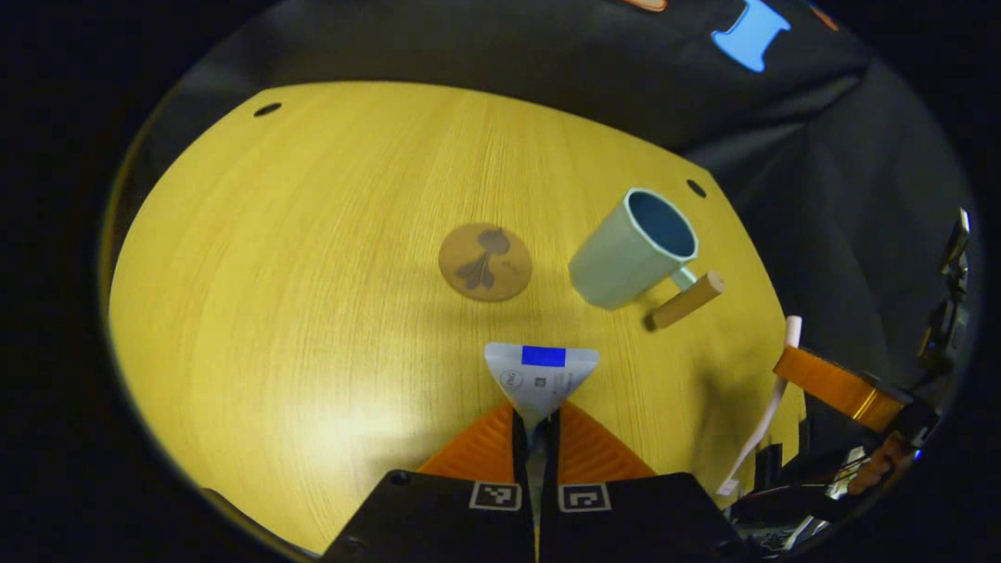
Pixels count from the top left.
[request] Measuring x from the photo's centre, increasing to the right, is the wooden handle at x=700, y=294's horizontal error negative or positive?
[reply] positive
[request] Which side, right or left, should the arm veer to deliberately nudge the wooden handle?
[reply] right
